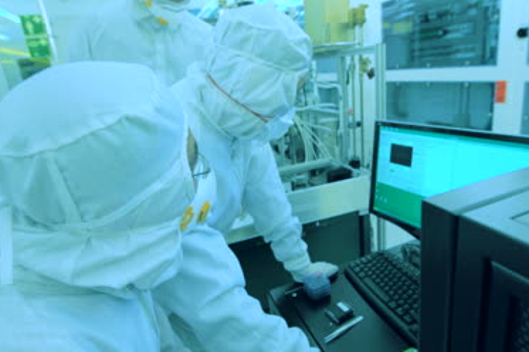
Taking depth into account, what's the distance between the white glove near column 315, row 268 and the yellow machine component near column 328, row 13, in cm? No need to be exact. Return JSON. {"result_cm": 94}
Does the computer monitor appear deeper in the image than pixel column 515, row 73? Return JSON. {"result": false}
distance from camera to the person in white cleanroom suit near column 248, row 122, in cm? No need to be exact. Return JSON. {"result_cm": 92}
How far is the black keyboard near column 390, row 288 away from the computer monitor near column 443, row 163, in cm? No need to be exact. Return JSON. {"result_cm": 28}
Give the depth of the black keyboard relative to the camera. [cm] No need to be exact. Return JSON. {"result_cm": 83}
